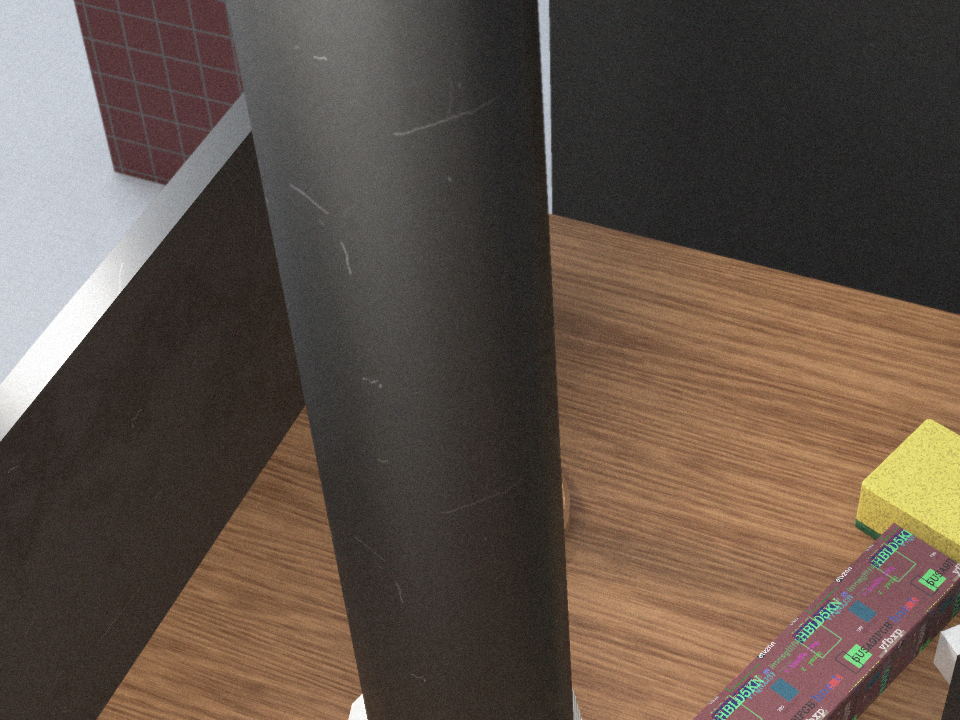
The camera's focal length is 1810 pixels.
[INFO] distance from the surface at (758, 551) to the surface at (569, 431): 14 centimeters
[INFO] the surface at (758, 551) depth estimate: 103 centimeters
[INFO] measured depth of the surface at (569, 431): 110 centimeters
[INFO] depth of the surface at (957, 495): 100 centimeters
